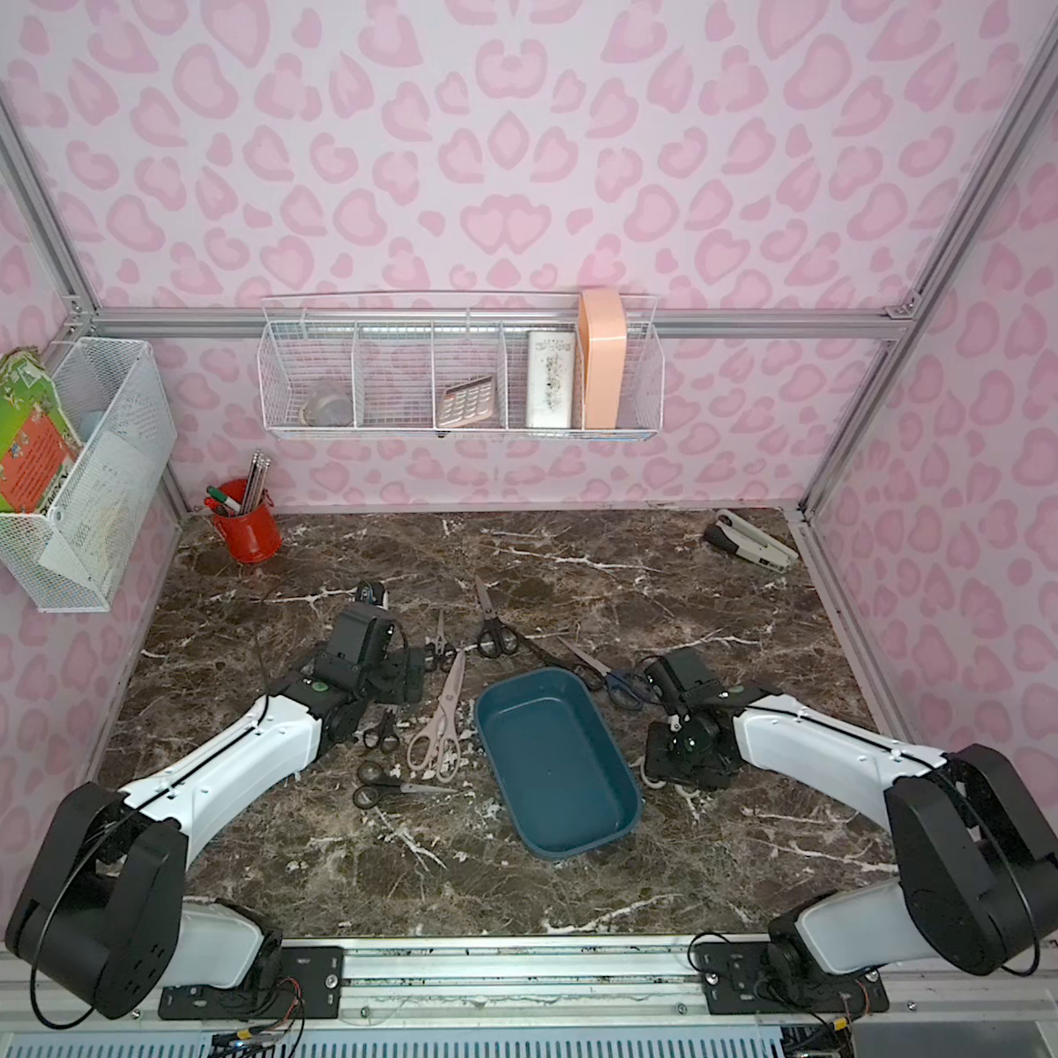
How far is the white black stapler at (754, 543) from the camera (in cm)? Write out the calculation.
Real size ≈ 14.2 cm
Opposite edges: (716, 521), (791, 565)
Size in the image = √((791 - 716)² + (565 - 521)²) = 87 px
Focal length ≈ 660 px
Distance = focal length · real size / size in the image = 660 · 14.2 / 87 = 107.7 cm
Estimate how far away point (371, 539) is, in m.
1.20
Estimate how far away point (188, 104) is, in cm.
78.6
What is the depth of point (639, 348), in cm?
98.0
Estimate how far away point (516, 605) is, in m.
1.10
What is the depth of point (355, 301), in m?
0.97
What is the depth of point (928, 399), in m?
0.97
